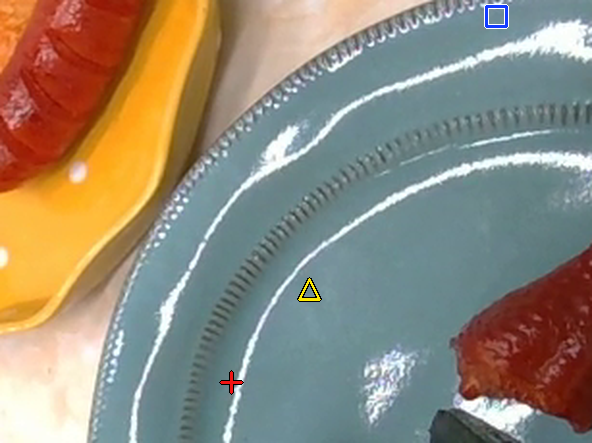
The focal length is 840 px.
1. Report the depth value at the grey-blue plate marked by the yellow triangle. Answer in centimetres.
21.1 cm
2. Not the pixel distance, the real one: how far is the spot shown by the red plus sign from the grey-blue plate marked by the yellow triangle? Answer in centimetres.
3.2 cm
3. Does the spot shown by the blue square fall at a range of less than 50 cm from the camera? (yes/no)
yes
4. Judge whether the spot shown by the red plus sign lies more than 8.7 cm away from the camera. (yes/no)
yes
